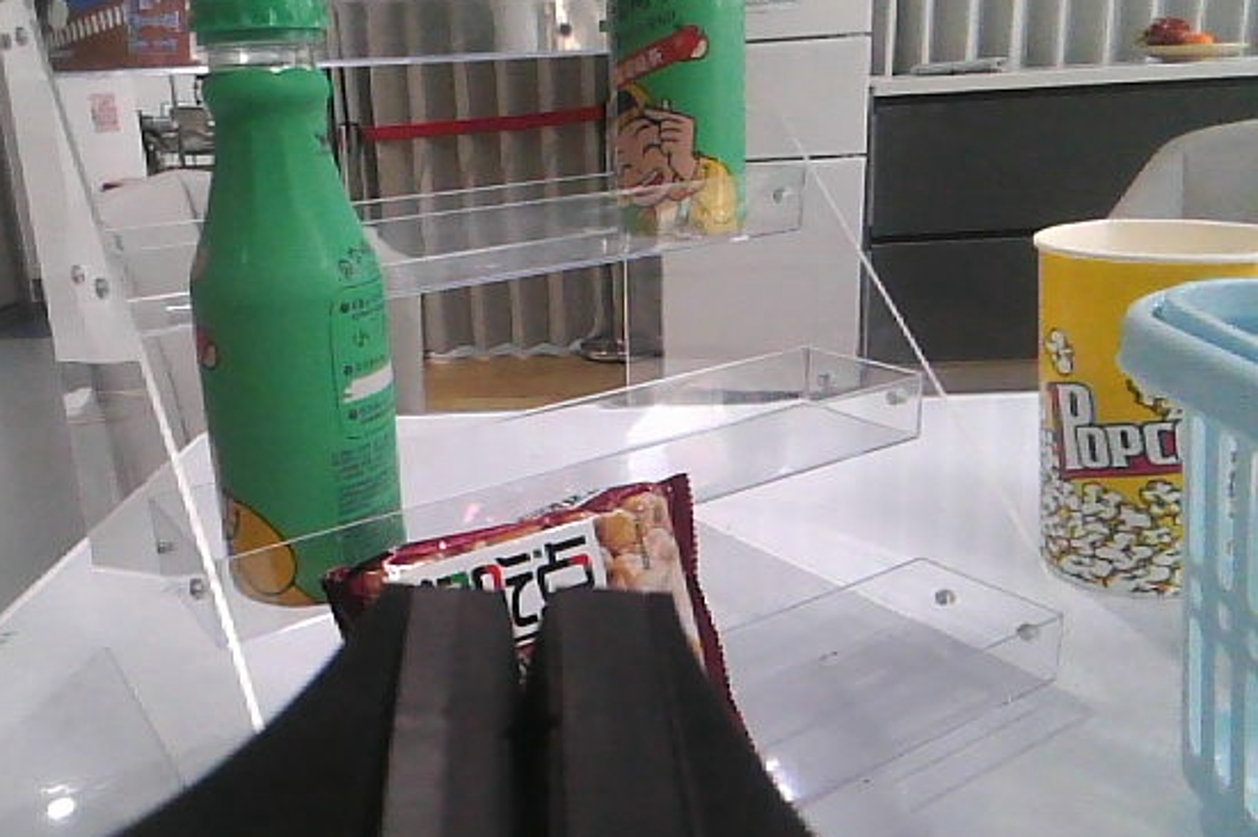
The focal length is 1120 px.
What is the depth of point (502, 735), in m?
0.09
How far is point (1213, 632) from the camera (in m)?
0.38
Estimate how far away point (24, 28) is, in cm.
45.8
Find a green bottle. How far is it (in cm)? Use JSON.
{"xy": [289, 305], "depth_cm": 36.3}
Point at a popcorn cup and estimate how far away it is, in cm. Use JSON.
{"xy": [1108, 435], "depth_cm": 56.4}
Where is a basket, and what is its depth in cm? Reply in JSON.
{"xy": [1190, 348], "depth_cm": 33.7}
